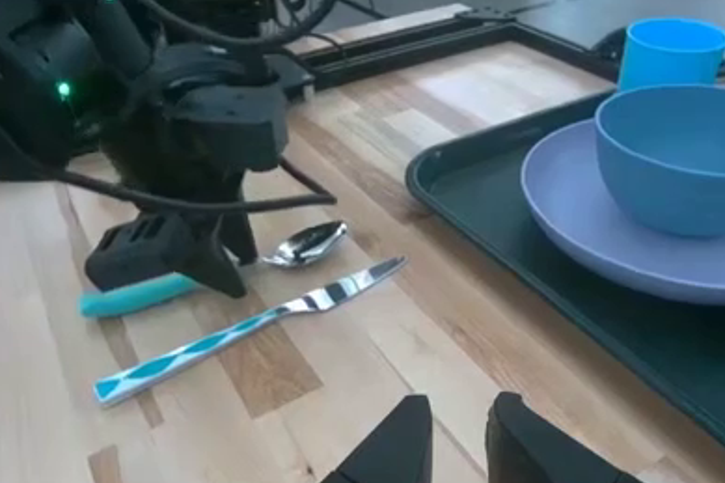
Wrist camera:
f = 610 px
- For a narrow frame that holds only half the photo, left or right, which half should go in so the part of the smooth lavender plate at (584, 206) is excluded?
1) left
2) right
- 1)
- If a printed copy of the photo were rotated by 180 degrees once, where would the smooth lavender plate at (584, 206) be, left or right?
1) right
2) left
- 2)
